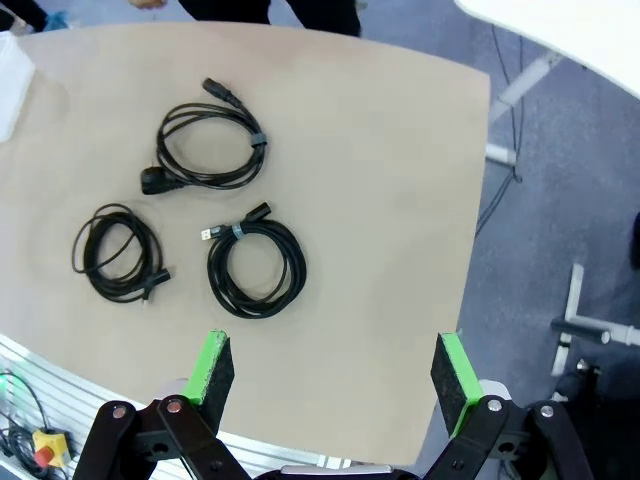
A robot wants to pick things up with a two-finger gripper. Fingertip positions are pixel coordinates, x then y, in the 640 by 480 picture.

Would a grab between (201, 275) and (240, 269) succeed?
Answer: Yes

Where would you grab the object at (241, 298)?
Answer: [[274, 256], [306, 242]]

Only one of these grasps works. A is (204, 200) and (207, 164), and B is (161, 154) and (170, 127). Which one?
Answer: A

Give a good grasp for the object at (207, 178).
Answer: [[195, 167], [195, 190]]

